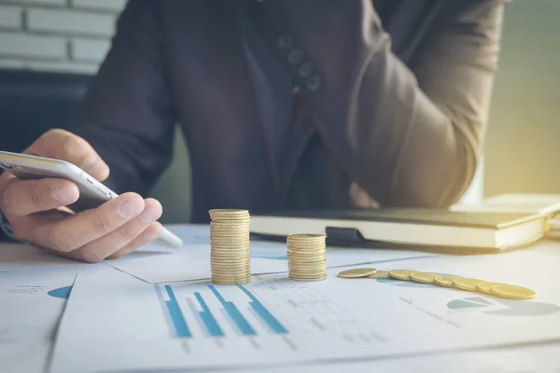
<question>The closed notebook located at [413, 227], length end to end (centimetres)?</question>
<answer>21 centimetres or so.</answer>
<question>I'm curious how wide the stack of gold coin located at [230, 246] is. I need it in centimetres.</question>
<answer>Best guess: 2 centimetres.</answer>
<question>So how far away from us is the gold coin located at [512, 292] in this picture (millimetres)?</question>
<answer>Looks like 439 millimetres.</answer>
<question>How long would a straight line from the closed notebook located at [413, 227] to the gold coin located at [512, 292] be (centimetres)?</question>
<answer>Looks like 15 centimetres.</answer>
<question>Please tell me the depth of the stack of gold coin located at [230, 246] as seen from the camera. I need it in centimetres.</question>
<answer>Somewhere near 48 centimetres.</answer>
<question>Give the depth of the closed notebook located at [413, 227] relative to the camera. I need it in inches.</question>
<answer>Depth: 23 inches.</answer>
